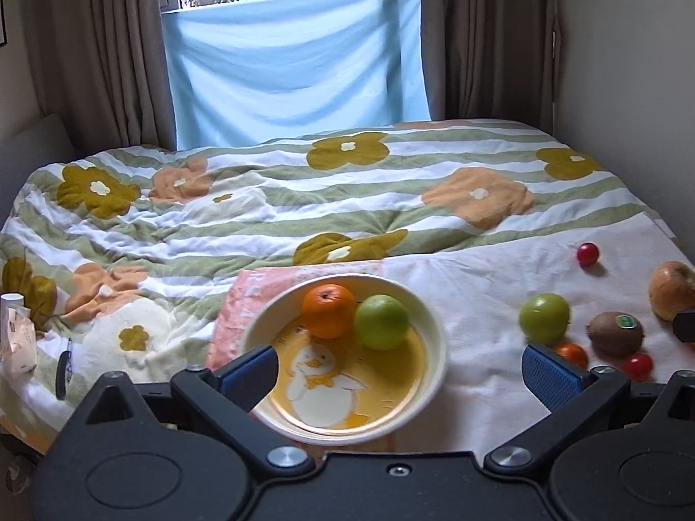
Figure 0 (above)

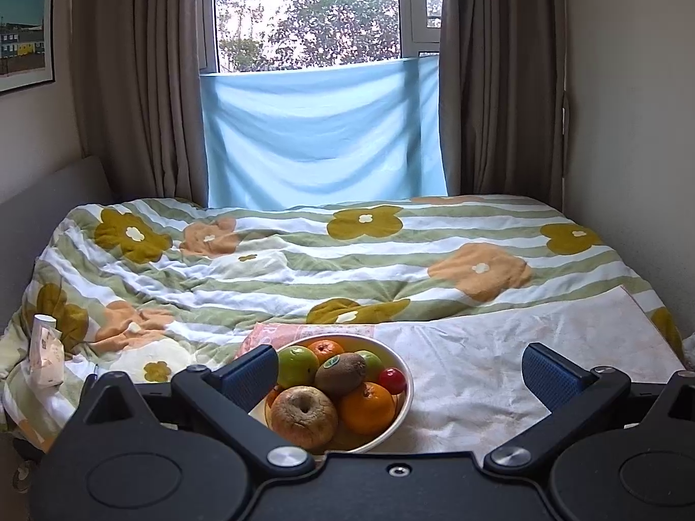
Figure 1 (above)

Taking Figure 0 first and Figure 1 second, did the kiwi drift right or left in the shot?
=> Left.
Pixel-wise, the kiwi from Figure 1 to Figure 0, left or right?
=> Right.
